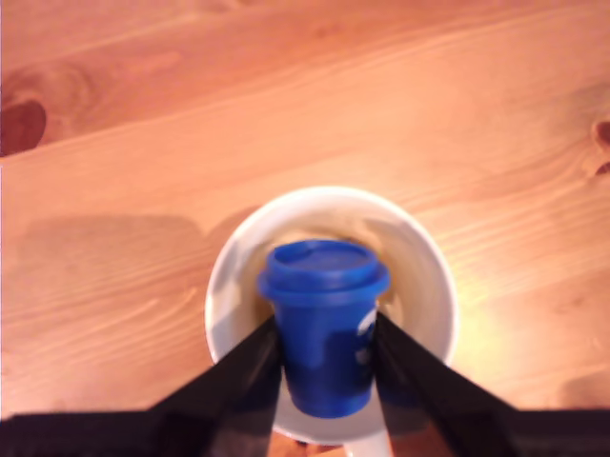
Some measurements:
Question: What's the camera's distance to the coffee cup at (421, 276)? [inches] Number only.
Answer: 6.2

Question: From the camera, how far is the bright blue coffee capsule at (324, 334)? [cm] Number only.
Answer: 10.4

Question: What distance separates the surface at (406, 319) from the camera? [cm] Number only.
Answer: 17.1

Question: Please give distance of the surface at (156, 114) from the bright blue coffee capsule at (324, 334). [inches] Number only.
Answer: 6.9

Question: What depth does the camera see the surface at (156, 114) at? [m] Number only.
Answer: 0.232

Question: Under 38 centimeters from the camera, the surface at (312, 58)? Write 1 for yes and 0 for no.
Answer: 1

